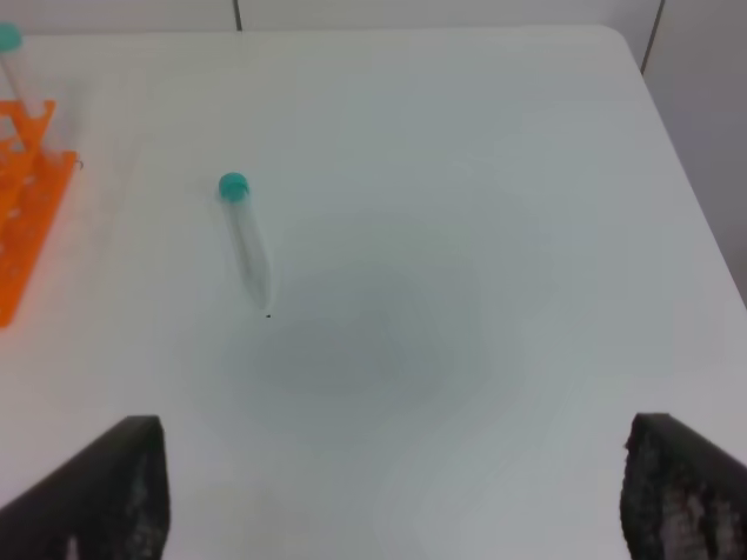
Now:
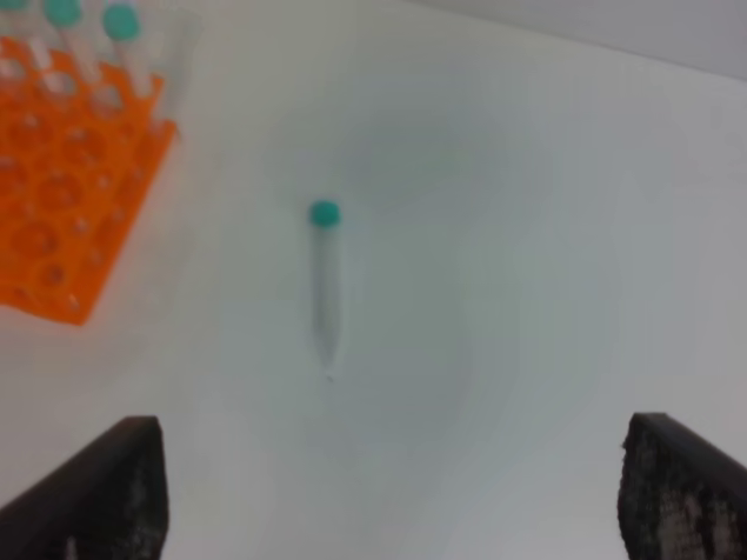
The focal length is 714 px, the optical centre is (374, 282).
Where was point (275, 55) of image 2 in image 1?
[161, 90]
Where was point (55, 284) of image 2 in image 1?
out of view
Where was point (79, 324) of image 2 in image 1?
[7, 330]
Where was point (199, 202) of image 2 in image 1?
[111, 211]
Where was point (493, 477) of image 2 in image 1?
[459, 362]
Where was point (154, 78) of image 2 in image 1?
[46, 102]
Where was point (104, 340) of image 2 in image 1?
[35, 341]
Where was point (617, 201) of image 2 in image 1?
[503, 128]
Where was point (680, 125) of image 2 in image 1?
[538, 65]
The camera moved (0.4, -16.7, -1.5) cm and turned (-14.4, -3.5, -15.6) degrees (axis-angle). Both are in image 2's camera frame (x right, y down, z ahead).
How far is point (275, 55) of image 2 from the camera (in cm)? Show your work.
Same point in image 1: (161, 90)
Lens distortion: small
Corrected for the turn = (161, 90) rotated by (14.4, 3.5, 15.6) degrees = (276, -167)
Disparity in y = -167 - 55 = -222 px
Pixels from centre = -167 - 282 = -449 px
Depth = (focal length * move down - pixels from centre * move ahead) / disparity = (714 * (-16.7) - (-449) * (-1.5)) / (-222) = (-11923.8 - 673.5) / (-222) = -12597.3 / (-222) = 56.7 cm
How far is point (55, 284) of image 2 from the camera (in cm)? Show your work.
Same point in image 1: out of view, so can't triangulate
Estimated depth ≈ 43.5 cm
